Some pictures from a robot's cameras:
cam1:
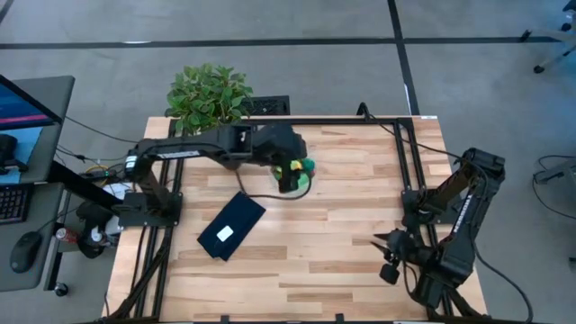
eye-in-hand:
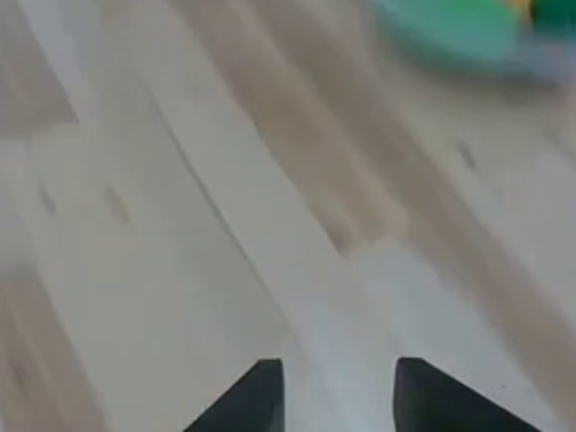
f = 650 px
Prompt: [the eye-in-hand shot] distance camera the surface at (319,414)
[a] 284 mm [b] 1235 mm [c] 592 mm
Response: [a]

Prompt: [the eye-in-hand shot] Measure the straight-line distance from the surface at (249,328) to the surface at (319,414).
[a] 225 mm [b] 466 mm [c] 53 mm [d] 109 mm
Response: [c]

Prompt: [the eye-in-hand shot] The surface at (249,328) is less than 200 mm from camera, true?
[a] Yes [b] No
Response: [b]

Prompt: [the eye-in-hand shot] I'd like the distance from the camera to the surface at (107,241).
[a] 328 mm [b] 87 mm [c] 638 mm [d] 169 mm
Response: [a]

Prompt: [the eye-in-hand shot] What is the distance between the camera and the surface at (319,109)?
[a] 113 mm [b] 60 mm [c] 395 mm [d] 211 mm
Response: [c]

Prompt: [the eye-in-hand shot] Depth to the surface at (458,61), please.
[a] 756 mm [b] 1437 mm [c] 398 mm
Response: [c]

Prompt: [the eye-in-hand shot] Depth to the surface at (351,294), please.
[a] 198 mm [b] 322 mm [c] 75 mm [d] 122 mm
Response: [b]

